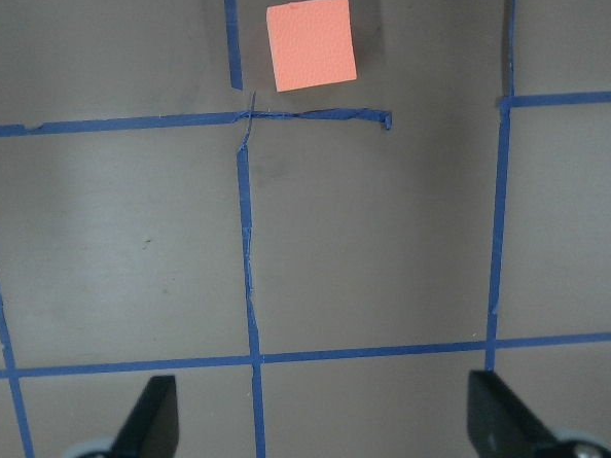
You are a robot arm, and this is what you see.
If the hand keeps moving straight where it points, how far until the fingertips are level with the orange block near (310, 38)? I need it in m. Tell me briefly. Answer: Something like 0.207 metres.
Need the vertical delta between the gripper's pointing axis and the orange block near (310, 38) in tool coordinates. I need it in m. Tell me briefly. Answer: Should be 0.164 metres up.
